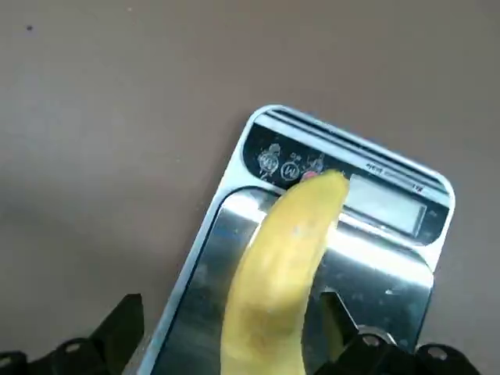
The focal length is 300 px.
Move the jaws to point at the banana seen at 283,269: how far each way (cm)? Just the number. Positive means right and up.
2.4, 1.6
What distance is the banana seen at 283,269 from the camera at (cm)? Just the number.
14.8
